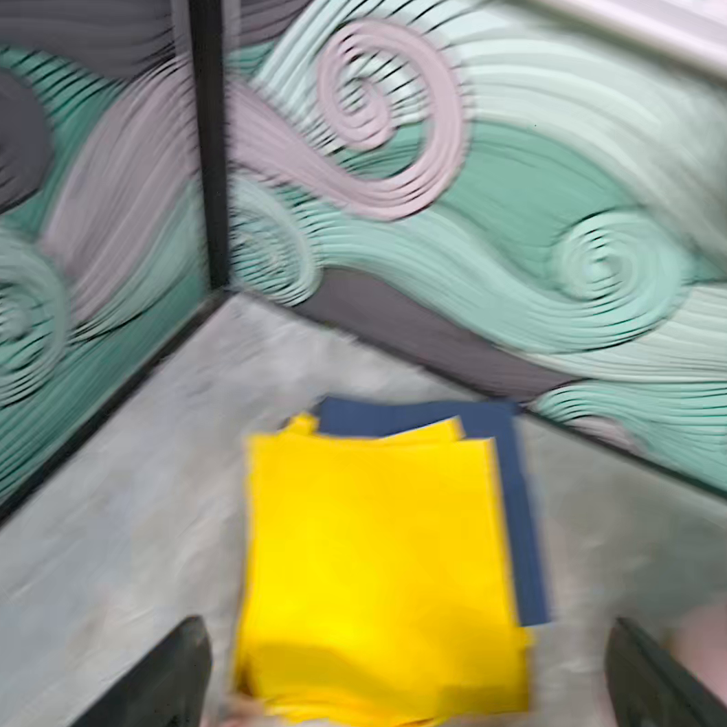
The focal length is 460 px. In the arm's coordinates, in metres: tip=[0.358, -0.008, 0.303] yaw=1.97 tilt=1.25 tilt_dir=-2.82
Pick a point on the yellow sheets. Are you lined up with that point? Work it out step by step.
Yellow sheets: pixel (371, 559)
Spot straight below the gripper: below the image
Gap right in the image ≈ 0.033 m
Gap up in the image ≈ 0.127 m
Image right, in the arm's axes = (cos(yaw), sin(yaw)) = (cos(1.97), sin(1.97)) = (-0.389, 0.921)
Image up, in the arm's axes = (-sin(yaw), cos(yaw)) = (-0.921, -0.389)
Move = gap right * image right + gap up * image up = 0.033 * (-0.389, 0.921) + 0.127 * (-0.921, -0.389) = (-0.130, -0.019) m
New position = tip + move = (0.358, -0.008) + (-0.130, -0.019) = (0.228, -0.027) m
Distance to move = sqrt((-0.130)^2 + (-0.019)^2) = 0.131 m
Lined up (within 0.02 m)? 0.131 >= 0.02, so no
